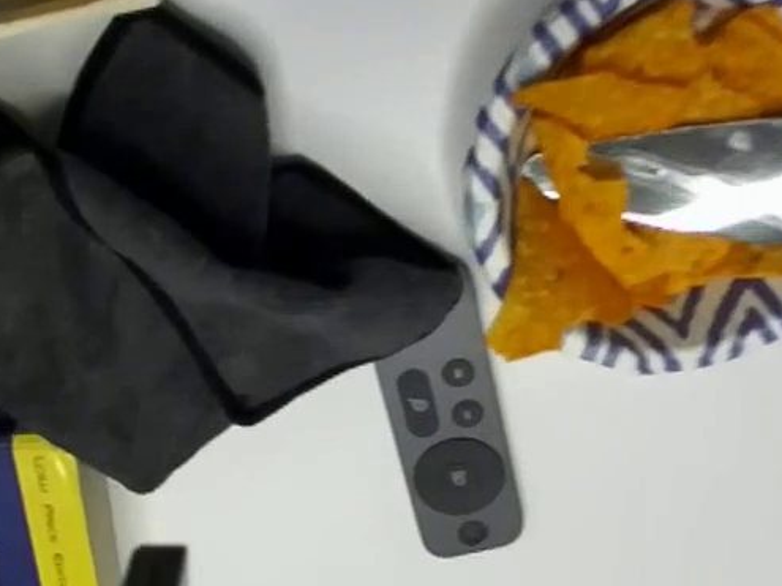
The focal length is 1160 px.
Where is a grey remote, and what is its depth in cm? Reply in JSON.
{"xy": [438, 390], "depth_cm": 48.1}
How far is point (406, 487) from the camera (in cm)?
51.1
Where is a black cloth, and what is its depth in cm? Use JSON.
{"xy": [165, 275], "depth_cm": 40.3}
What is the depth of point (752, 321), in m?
0.433
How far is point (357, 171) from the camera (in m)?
0.439
